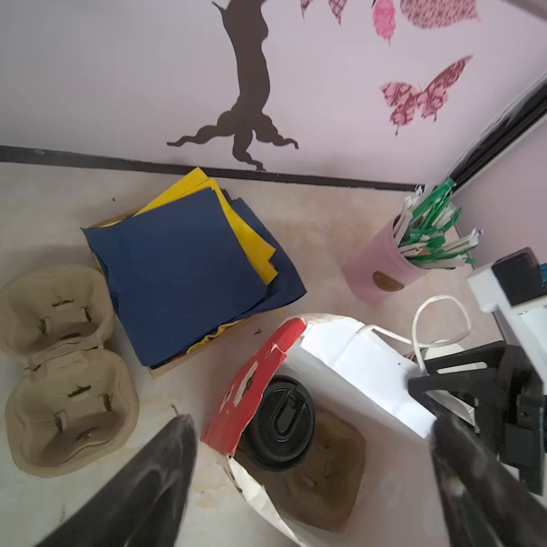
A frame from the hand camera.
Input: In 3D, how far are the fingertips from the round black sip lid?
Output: 256mm
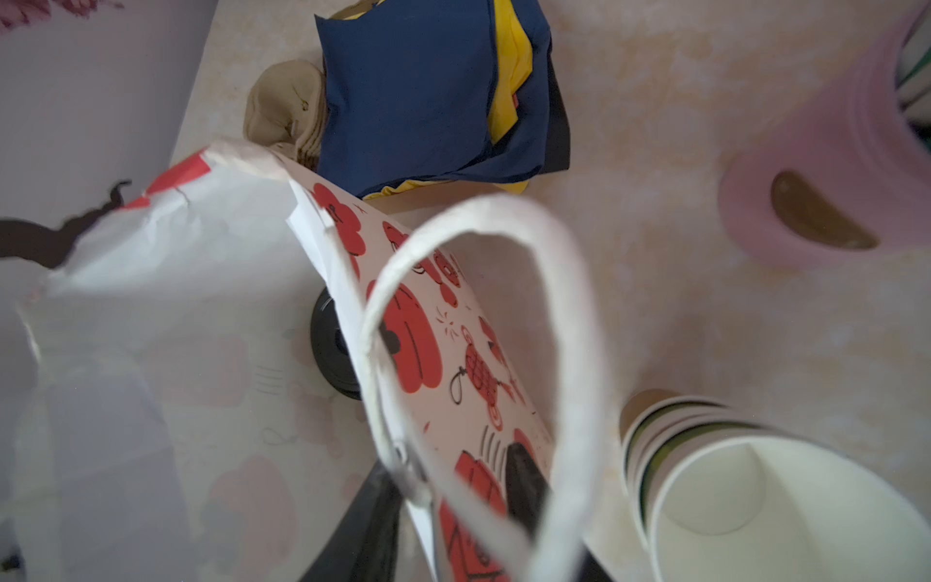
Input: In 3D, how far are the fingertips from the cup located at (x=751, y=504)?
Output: 207mm
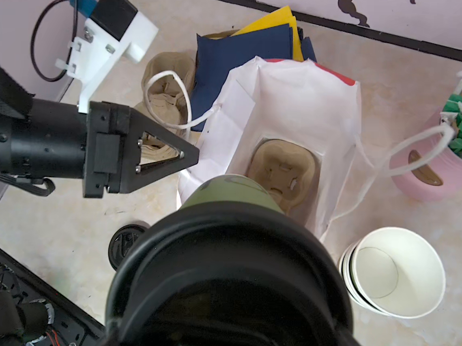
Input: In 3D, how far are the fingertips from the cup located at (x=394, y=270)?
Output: 359mm
